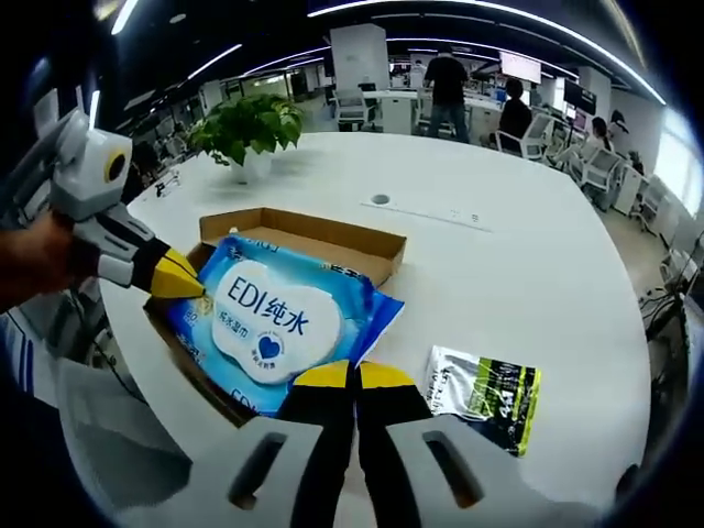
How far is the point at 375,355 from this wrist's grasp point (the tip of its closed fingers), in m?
0.15

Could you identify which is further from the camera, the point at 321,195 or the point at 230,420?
the point at 321,195

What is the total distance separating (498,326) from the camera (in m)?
0.27

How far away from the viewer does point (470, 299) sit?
0.30 m

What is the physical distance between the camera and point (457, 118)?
2125mm

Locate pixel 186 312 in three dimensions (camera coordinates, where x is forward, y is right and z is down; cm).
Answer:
(15.5, -14.0, 4.4)

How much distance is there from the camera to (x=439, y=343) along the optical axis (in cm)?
26.4

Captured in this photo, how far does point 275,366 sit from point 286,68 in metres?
6.75

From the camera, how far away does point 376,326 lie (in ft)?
0.41

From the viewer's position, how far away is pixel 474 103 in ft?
6.70

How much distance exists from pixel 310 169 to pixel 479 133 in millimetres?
2596

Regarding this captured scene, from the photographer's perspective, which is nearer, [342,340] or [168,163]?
[342,340]

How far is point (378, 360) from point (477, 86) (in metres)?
5.80

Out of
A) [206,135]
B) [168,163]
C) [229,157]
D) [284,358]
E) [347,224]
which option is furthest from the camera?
[168,163]

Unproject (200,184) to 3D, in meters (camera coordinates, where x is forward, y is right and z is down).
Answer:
(0.805, -0.656, -0.328)

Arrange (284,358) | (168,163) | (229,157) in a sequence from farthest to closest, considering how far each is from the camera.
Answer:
(168,163)
(229,157)
(284,358)

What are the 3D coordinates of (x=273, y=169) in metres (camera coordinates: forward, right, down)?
(0.748, -0.283, -0.322)

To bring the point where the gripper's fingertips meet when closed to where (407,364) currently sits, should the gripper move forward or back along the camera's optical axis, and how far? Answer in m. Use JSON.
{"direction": "forward", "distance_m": 0.123}

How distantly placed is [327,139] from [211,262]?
37.38 inches

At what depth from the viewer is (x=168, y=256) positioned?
0.492 ft

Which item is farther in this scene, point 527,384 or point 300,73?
point 300,73

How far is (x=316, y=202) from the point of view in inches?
20.97

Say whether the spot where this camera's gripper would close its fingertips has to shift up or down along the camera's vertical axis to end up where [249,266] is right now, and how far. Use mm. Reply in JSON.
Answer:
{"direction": "up", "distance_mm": 50}

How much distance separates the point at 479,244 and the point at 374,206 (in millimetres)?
235

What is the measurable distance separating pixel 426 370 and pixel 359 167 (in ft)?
1.94

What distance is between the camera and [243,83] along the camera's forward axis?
14.870ft

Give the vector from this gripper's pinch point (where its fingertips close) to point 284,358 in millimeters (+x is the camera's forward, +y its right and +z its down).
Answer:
(1, -53, 5)
